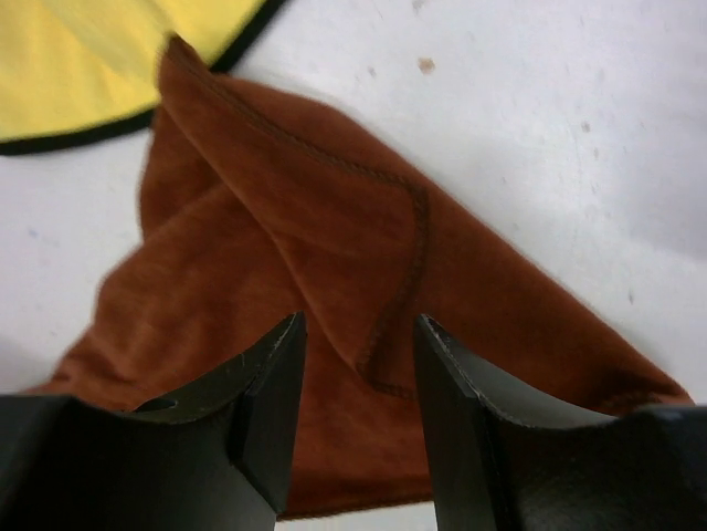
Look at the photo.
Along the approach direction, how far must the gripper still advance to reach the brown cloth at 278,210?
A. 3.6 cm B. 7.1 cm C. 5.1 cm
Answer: B
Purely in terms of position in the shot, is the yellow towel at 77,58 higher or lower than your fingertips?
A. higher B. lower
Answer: A
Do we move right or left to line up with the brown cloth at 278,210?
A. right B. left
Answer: B
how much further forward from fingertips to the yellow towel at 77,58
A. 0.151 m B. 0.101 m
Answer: A
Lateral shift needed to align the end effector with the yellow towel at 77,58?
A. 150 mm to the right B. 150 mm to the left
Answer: B
